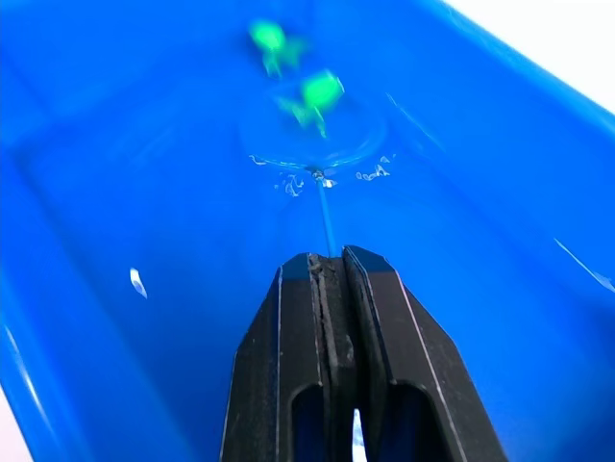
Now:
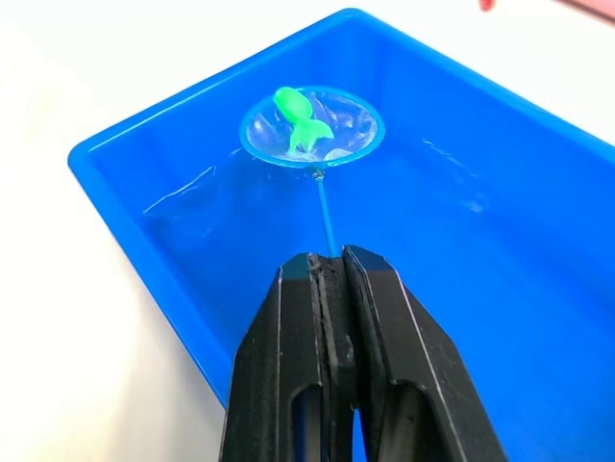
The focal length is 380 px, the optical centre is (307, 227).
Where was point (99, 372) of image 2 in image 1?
out of view
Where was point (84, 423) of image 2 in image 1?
out of view
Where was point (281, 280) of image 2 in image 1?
on the gripper
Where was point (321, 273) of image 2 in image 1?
on the gripper
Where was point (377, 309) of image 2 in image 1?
on the gripper
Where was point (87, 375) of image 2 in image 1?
out of view
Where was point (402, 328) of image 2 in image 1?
on the gripper
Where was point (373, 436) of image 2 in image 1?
on the gripper
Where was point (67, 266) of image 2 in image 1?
out of view
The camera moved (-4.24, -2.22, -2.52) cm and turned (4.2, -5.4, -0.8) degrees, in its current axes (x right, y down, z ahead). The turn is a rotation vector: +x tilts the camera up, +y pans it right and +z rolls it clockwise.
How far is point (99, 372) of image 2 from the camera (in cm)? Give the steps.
Same point in image 1: out of view, so can't triangulate
Estimated depth ≈ 20.0 cm
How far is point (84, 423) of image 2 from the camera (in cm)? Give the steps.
Same point in image 1: out of view, so can't triangulate
Estimated depth ≈ 18.7 cm
